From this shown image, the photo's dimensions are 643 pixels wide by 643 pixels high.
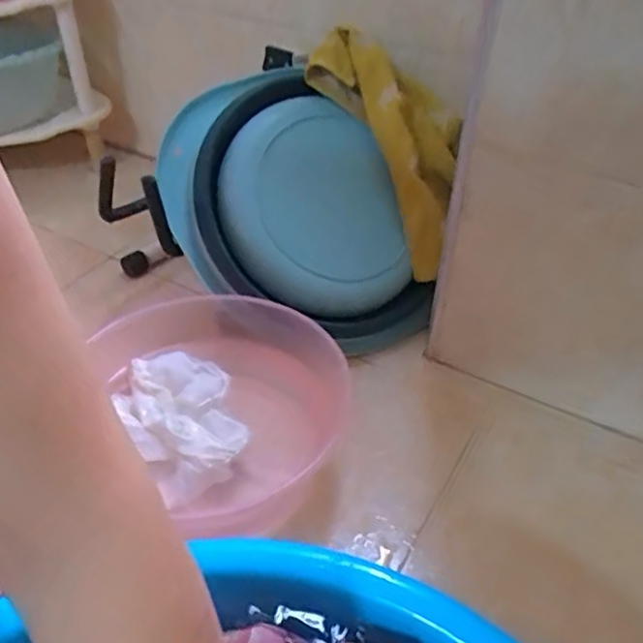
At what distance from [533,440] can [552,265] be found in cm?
19.8

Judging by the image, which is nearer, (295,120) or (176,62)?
(295,120)

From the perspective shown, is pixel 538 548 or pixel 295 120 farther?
pixel 295 120

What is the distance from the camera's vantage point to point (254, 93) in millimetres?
762

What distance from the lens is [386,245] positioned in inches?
29.53

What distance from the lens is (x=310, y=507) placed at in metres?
0.628

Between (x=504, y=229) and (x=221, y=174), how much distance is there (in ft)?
1.111

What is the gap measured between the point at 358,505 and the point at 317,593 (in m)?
0.245

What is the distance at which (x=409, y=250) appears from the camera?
0.758m

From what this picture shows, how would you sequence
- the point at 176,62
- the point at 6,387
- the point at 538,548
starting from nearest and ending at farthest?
the point at 6,387
the point at 538,548
the point at 176,62

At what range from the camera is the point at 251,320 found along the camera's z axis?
721 mm

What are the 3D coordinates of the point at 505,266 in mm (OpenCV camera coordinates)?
(224, -67, 759)

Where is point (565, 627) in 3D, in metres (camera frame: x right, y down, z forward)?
(0.204, 0.256, 0.521)

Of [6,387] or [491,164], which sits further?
[491,164]

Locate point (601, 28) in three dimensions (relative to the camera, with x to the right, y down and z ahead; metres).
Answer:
(0.195, -0.204, 0.434)

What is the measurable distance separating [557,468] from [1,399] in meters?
0.597

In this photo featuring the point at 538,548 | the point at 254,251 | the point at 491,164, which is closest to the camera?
the point at 538,548

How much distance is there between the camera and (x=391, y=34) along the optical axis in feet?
2.965

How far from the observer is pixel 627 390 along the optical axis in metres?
0.684

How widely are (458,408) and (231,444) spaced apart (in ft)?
0.930

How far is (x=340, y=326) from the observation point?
758 mm

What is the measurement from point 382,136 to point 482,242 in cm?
17.6

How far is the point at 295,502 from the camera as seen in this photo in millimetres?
632
